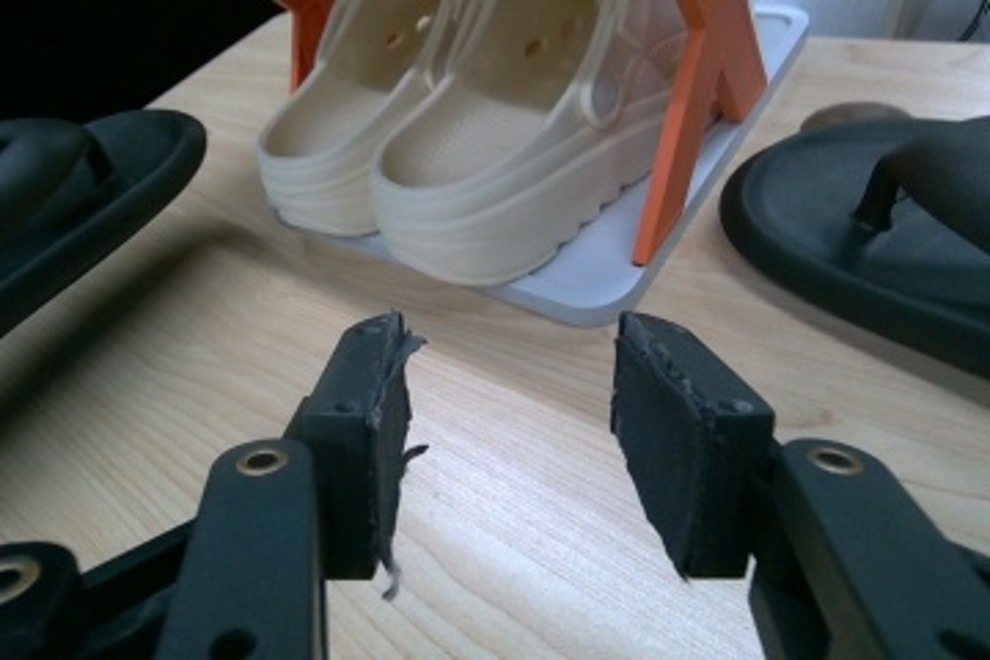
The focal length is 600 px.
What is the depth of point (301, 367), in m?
0.284
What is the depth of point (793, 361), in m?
0.221
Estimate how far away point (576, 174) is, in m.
0.254
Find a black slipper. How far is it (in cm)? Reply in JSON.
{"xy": [884, 213], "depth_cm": 22.3}
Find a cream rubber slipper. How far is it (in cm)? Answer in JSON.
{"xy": [526, 141], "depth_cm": 23.9}
